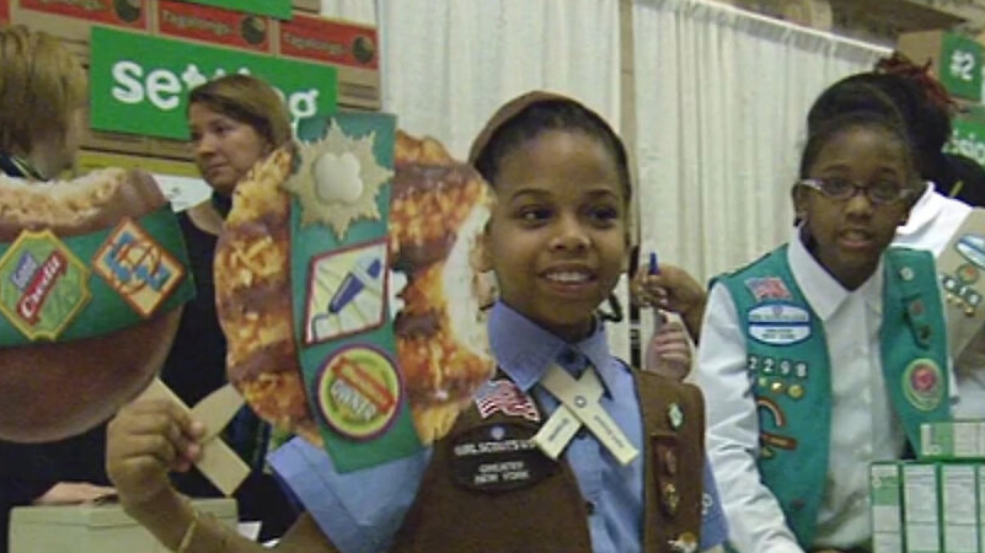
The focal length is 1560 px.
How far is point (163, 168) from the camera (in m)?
3.60
